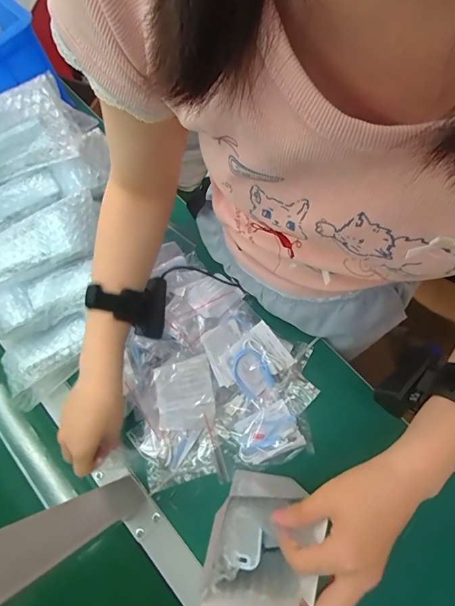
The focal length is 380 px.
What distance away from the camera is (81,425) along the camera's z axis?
0.381 meters

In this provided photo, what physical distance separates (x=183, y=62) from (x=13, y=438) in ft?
1.743

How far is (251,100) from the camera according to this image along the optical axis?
0.578ft

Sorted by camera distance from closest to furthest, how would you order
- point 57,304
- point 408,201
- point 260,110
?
point 260,110, point 408,201, point 57,304

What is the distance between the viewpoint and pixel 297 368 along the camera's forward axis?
1.654 ft

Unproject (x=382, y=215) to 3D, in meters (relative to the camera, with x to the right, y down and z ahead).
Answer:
(0.089, -0.050, 0.220)

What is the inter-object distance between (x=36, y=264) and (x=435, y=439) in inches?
17.16

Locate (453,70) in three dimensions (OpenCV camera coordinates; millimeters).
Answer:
(83, -86, 141)

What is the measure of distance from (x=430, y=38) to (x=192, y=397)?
1.360ft

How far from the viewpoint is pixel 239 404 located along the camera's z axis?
49.1 cm

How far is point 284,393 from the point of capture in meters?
0.492

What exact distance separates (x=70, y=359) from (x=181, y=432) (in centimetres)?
16.5

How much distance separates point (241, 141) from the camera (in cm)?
21.2

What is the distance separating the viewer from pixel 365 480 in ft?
0.941

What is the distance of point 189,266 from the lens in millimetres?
529

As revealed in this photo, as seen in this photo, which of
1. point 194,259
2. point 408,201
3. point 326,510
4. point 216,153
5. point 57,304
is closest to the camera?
point 408,201

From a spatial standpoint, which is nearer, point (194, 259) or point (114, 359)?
point (114, 359)

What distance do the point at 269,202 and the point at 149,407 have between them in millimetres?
314

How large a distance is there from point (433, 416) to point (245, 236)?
0.714 feet

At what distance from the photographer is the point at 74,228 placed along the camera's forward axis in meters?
0.440

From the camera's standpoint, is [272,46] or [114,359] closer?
[272,46]

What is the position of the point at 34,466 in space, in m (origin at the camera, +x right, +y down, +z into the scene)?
(-0.256, 0.216, 0.508)

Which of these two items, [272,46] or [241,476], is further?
[241,476]
